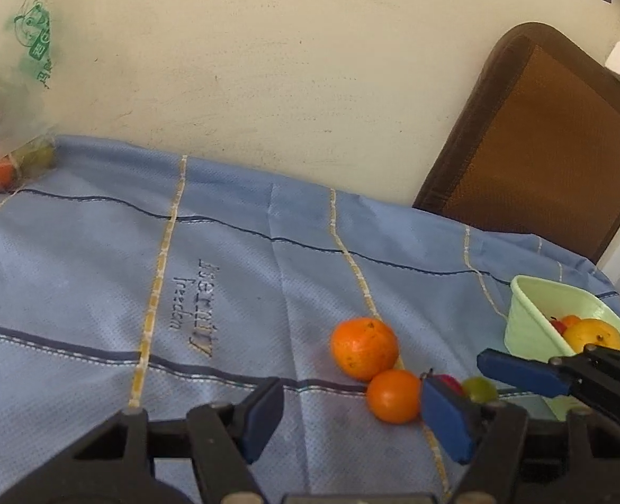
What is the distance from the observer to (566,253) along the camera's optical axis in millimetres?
505

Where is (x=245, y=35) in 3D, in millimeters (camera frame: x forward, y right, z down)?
(333, -66, -207)

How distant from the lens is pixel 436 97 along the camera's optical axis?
1.276 ft

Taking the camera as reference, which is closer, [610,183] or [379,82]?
[379,82]

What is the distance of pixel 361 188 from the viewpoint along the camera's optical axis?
441mm

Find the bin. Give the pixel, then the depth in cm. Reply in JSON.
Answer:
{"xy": [535, 322], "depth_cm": 26.4}

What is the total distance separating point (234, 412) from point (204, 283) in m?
0.159

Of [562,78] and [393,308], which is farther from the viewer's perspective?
[562,78]

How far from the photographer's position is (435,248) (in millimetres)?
418

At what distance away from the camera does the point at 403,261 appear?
0.392m

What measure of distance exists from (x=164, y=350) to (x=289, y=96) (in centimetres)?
27.9

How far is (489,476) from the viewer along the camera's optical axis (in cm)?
5.7

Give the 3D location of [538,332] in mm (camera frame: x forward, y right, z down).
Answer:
(260, 173, 59)

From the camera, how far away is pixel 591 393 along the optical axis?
160mm

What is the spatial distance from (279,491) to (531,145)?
1.464 feet

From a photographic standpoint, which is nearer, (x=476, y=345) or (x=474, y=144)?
(x=476, y=345)

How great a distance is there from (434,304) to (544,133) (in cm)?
26.8

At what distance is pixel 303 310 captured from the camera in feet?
0.861
